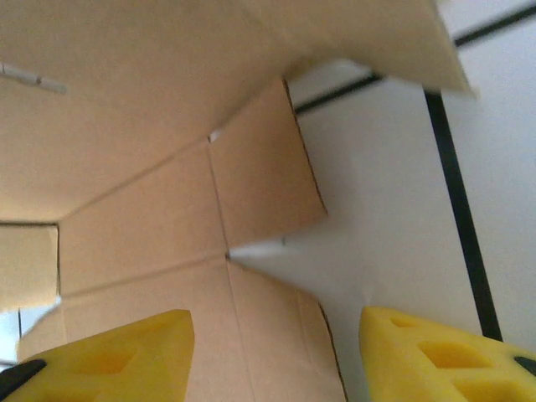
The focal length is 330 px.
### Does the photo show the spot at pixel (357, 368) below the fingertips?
Yes.

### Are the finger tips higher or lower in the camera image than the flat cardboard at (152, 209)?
Lower.

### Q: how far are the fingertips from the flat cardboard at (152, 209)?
3.6 in.

